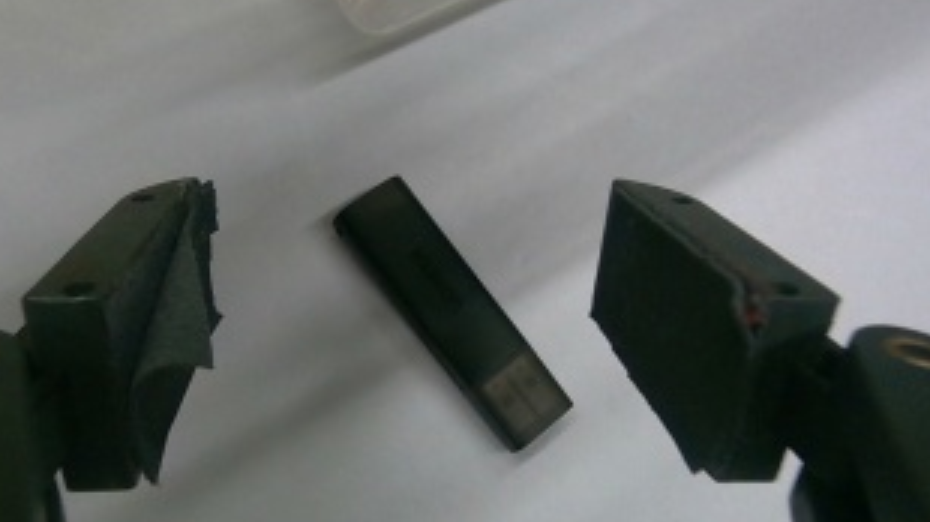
Not the length, the width: how wide is the small black stick?
[a] 1.7 cm
[b] 3.4 cm
a

What's the overall length of the small black stick?
[a] 3.9 cm
[b] 6.0 cm
b

Tell me how far into the scene the small black stick sits, measured from the camera.
[a] 13.3 cm
[b] 7.9 cm
a

